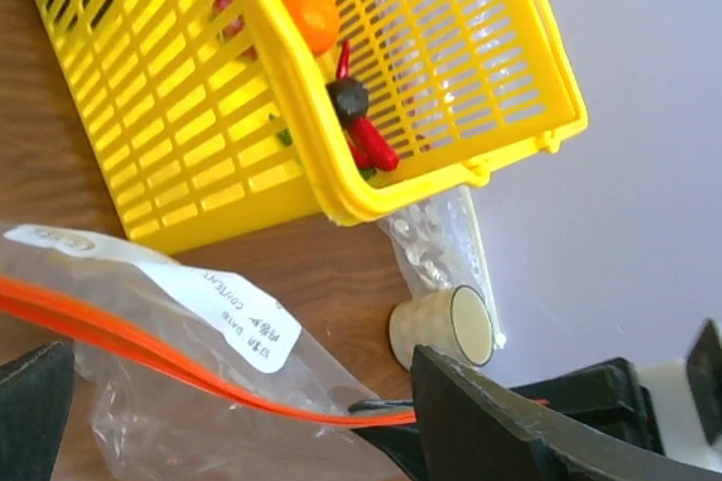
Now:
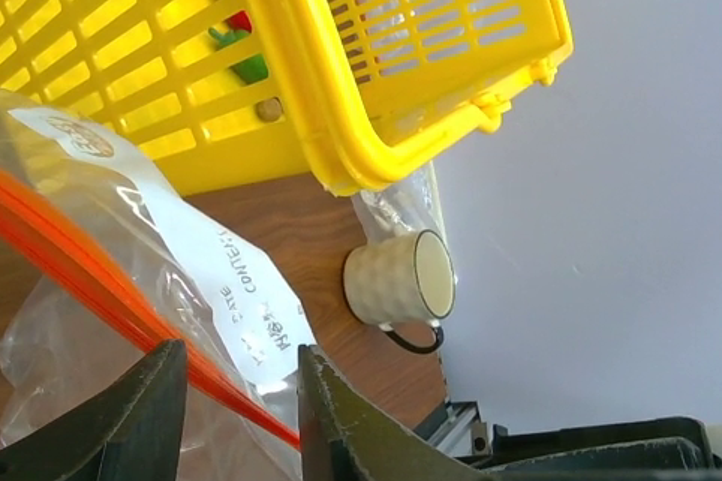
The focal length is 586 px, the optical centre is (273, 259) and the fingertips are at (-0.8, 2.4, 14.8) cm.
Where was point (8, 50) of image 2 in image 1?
[115, 133]
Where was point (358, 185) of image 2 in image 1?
[354, 217]
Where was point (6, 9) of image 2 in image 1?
[116, 105]
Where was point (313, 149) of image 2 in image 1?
[321, 192]
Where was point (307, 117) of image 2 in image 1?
[315, 169]
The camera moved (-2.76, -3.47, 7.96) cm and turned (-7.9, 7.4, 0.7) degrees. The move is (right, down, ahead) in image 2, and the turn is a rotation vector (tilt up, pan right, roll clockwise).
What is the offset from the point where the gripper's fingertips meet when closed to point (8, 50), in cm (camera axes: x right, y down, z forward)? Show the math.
In image 1: (115, 133)
Lens distortion: small, but there's too little parallax to triangulate reliably
Depth: about 30.6 cm
Right of the camera: about -14.0 cm
Down from the camera: about -11.0 cm
Offset = (right, down, depth) - fingertips = (-14.0, -11.0, 30.6) - (-0.8, 2.4, 14.8) = (-13.2, -13.4, 15.8) cm
Would closing now pinch that exact spot? no
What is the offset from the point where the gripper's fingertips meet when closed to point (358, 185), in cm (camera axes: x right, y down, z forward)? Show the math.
In image 1: (354, 217)
Lens distortion: small
Without the rotation = (354, 217) rotated by (7.9, -7.4, -0.7) degrees = (278, 135)
Disparity in x = 278 - 358 = -80 px
Pixels from centre = 278 - 273 = 5 px
Depth = (focal length * move right - pixels from centre * move ahead) / disparity = (586 * (-2.76) - 5 * 7.96) / (-80) = (-1617.36 - 39.8) / (-80) = -1657.16 / (-80) = 20.7 cm
Right of the camera = (x - centre x) * depth / focal length = (358 - 273) * 20.7 / 586 = 3.0 cm
Down from the camera = (y - centre y) * depth / focal length = (185 - 259) * 20.7 / 586 = -2.6 cm
Offset = (right, down, depth) - fingertips = (3.0, -2.6, 20.7) - (-0.8, 2.4, 14.8) = (3.8, -5.0, 5.9) cm
Would closing now pinch that exact spot? no
